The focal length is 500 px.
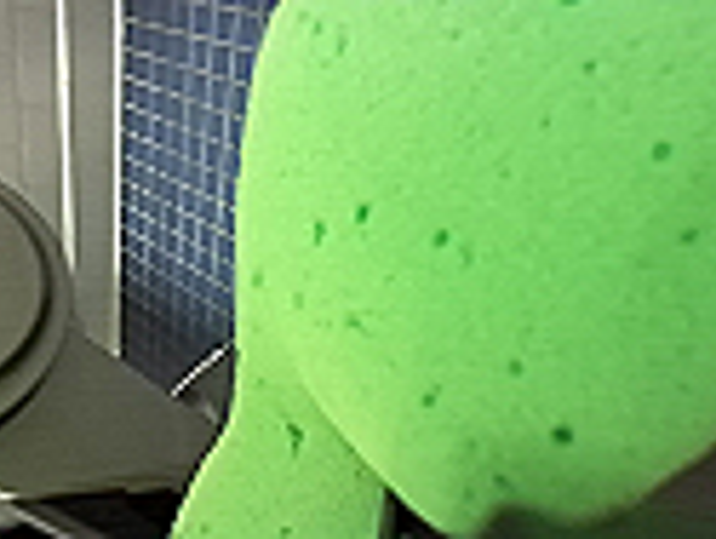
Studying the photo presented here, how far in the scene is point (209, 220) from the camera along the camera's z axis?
94.3 centimetres

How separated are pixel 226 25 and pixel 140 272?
0.586m

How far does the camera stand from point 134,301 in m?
1.169

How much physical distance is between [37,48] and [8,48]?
0.045 metres

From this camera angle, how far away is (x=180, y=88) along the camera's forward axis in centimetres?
90.8

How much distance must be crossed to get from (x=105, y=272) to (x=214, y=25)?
639mm

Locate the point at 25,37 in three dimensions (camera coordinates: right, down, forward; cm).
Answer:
(-59.9, -41.8, 89.3)

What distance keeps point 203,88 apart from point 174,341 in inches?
21.40

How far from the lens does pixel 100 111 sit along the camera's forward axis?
1.011 m

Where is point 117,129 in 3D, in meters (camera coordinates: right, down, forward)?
(-0.504, -0.294, 1.042)

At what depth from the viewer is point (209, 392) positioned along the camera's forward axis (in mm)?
567

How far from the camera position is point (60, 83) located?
95.5 centimetres

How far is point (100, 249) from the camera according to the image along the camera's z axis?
1.128 m

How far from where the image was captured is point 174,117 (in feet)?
3.069

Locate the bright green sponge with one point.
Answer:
[529,243]
